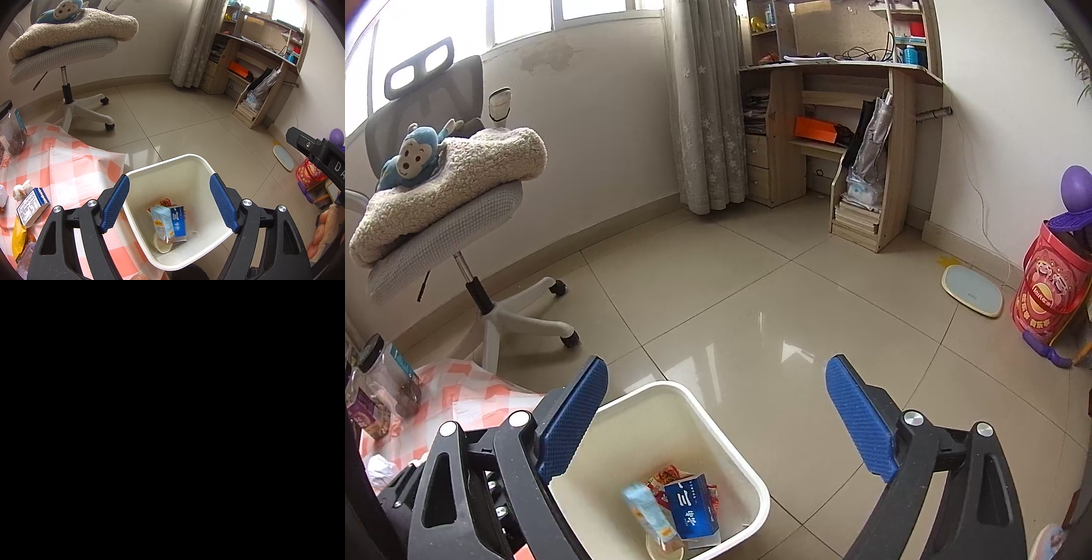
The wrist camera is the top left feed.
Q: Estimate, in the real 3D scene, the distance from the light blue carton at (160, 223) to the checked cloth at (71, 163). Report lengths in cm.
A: approx. 27.6 centimetres
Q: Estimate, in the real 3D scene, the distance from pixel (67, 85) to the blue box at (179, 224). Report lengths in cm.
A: approx. 82.3 centimetres
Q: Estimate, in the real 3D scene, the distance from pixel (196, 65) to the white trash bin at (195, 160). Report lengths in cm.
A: approx. 110.8 centimetres
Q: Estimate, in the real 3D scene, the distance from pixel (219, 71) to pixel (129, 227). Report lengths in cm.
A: approx. 146.6 centimetres
